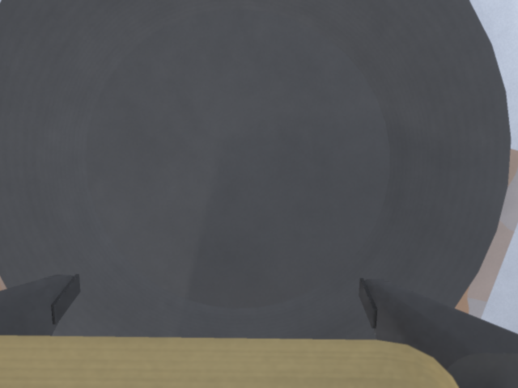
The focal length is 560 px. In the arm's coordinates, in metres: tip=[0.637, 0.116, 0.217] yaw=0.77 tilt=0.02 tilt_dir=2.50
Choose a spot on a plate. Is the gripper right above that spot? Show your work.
Plate: pixel (235, 158)
Going straight down, the gripper lands at: (237, 187)
Gap right in the picture ~ -0.002 m
Gap up in the picture ~ 0.014 m
Picture right, in the arm's axes = (cos(yaw), sin(yaw)) = (cos(0.77), sin(0.77)) = (0.718, 0.696)
Picture up, in the arm's axes = (-sin(yaw), cos(yaw)) = (-0.696, 0.718)
Move = gap right * picture right + gap up * picture up = -0.002 * (0.718, 0.696) + 0.014 * (-0.696, 0.718) = (-0.011, 0.009) m
Target = tip + move = (0.637, 0.116) + (-0.011, 0.009) = (0.626, 0.125) m
Length of the move = sqrt((-0.011)**2 + 0.009**2) = 0.014 m
Lined up (within 0.02 m)? 0.014 < 0.02, so yes
